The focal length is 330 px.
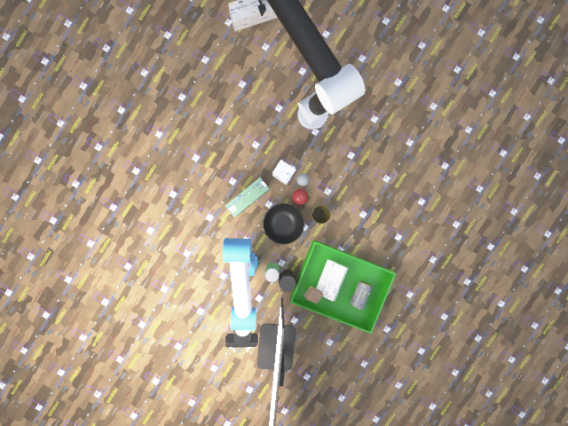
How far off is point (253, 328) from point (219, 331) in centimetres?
40.6

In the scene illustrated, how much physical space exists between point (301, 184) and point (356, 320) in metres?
0.706

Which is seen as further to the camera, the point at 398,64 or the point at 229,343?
the point at 398,64

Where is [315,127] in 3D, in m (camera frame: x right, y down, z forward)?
(0.144, -0.390, 1.492)

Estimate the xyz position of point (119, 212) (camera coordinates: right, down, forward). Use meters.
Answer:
(-0.767, -0.002, 1.526)

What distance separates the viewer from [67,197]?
151.8 centimetres

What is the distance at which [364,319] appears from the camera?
1.571 meters

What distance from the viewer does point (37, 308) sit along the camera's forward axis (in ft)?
5.048

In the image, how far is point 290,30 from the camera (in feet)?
3.315

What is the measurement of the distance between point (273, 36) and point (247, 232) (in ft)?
2.993

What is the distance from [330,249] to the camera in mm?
1552

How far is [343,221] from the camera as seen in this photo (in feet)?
5.084

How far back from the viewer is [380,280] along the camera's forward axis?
5.129ft

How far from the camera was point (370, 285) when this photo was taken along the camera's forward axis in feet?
4.957

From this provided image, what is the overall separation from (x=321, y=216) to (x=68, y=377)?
4.677 feet

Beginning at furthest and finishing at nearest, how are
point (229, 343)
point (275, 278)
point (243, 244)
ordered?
1. point (275, 278)
2. point (229, 343)
3. point (243, 244)

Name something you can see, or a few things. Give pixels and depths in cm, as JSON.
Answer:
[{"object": "bowl", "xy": [283, 224], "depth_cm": 154.0}, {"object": "can", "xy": [272, 272], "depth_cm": 143.1}, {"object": "box", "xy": [248, 197], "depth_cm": 138.3}, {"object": "cup", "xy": [320, 214], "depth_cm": 154.2}]
